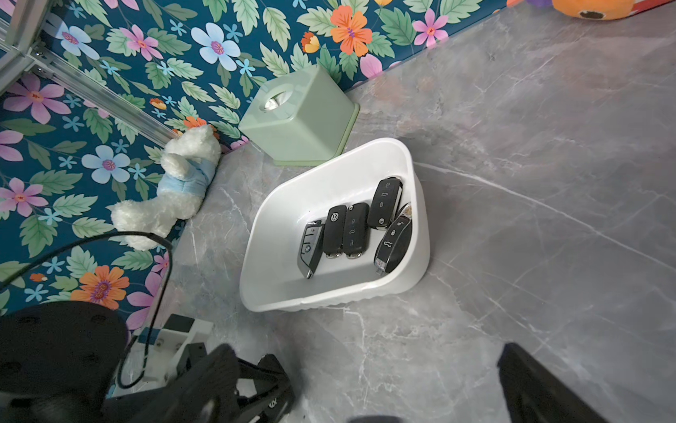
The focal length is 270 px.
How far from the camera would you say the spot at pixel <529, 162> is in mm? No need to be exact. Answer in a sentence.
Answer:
In camera coordinates, the spot at pixel <529, 162> has a depth of 254 millimetres.
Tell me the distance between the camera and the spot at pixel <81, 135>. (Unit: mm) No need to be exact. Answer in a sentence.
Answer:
The spot at pixel <81, 135> lies at roughly 679 millimetres from the camera.
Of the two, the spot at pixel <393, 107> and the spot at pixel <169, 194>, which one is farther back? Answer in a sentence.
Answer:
Checking the spot at pixel <393, 107> against the spot at pixel <169, 194>, the farther from the camera turns out to be the spot at pixel <169, 194>.
